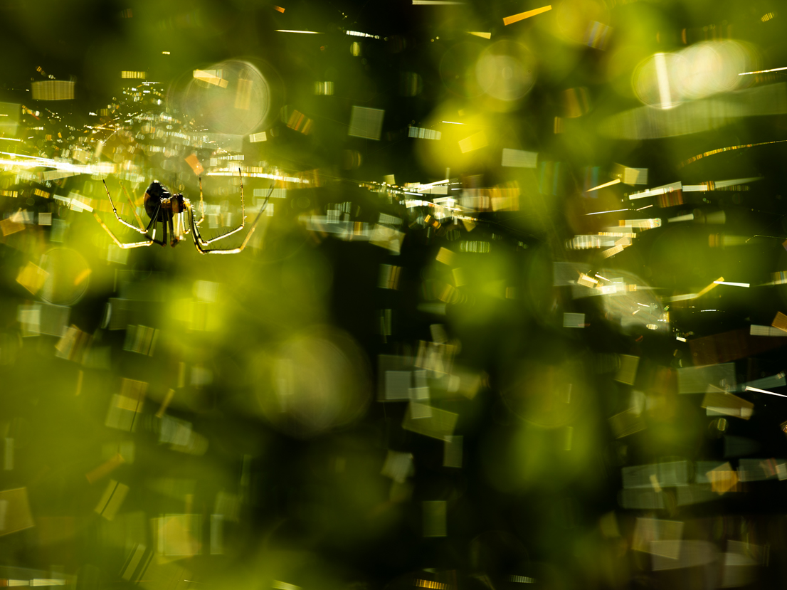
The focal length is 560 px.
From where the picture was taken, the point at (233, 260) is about 2.5 in away.
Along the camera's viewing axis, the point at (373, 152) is 2.2 in out.
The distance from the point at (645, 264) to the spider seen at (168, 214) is 2.1 in.
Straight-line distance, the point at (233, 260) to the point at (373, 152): 0.8 in.
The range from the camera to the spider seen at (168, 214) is 2.6 in.
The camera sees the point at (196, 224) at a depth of 2.6 in.
